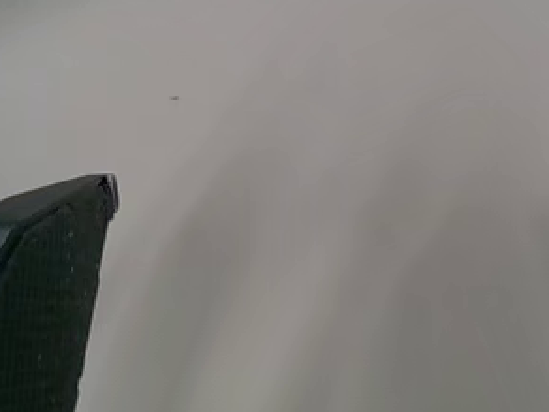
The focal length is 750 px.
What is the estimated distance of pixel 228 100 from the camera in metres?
0.194

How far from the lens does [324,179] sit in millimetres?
170

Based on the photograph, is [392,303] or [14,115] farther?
[14,115]

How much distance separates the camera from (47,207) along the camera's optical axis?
0.274 feet

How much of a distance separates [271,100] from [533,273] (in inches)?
3.20

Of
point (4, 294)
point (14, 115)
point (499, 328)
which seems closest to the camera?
point (4, 294)

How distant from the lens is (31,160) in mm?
184

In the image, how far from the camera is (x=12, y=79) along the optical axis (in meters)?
0.209

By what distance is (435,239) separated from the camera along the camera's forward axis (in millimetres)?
154

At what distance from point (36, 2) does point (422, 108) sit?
130 mm

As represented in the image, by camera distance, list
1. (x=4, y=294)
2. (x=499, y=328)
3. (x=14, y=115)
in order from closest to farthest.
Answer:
(x=4, y=294), (x=499, y=328), (x=14, y=115)

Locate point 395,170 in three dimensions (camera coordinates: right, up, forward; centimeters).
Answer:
(2.8, 0.8, 17.0)

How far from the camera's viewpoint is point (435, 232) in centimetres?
15.6

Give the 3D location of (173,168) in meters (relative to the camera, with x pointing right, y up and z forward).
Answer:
(-0.023, 0.009, 0.177)

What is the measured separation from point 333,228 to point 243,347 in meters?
0.033

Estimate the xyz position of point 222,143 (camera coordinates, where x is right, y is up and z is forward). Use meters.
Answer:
(-0.012, 0.015, 0.182)

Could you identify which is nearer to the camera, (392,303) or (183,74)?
(392,303)

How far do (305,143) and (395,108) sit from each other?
0.085 ft

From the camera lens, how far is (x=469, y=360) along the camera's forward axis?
13.4 centimetres

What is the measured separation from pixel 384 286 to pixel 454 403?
0.028 m

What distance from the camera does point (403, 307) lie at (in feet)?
0.473

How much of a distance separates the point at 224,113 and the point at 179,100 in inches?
0.55
